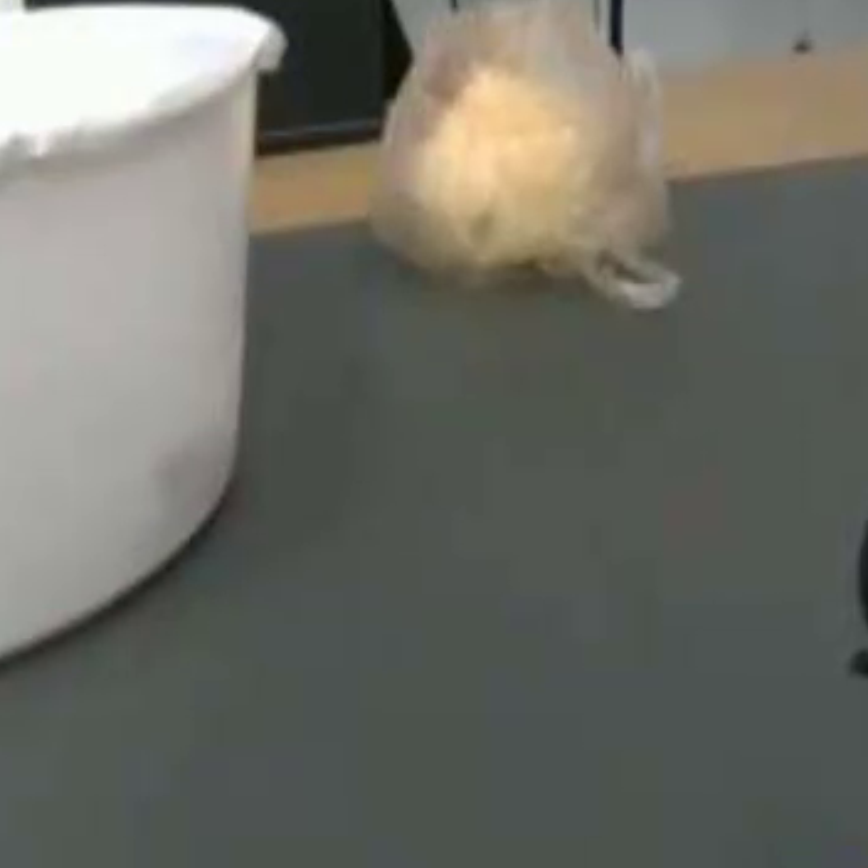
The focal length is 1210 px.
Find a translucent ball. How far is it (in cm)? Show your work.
Location: (519, 156)
Edges: (388, 112), (667, 163)
Apparent size = sqrt((667 - 388)**2 + (163 - 112)**2) = 284 px
Physical size ~ 10.8 cm
Depth = focal length * physical size / apparent size = 1210 * 10.8 / 284 = 46.0 cm
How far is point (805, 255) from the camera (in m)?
0.471
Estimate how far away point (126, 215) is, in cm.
26.4
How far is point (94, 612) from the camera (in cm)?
29.9
